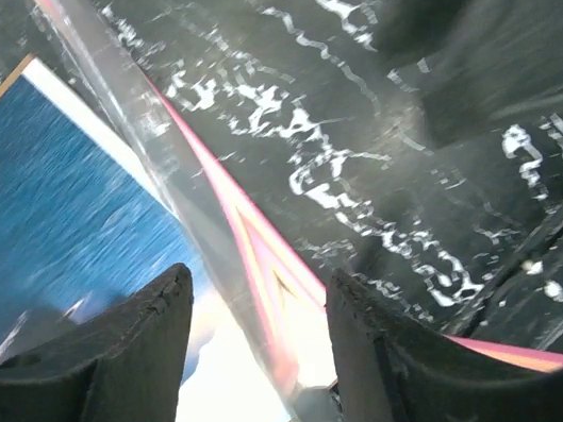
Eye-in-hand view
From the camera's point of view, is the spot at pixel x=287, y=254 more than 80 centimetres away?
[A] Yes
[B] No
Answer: [B]
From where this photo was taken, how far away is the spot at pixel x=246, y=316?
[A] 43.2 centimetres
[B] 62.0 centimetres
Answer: [A]
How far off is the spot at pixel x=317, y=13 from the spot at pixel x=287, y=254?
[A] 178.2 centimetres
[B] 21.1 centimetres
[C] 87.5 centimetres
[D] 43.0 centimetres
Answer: [B]
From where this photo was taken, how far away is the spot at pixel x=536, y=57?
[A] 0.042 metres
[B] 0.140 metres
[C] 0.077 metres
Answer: [C]
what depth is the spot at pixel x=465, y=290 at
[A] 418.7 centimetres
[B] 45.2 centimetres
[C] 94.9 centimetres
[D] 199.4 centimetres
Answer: [B]
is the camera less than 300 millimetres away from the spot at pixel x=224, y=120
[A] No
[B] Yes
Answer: [A]
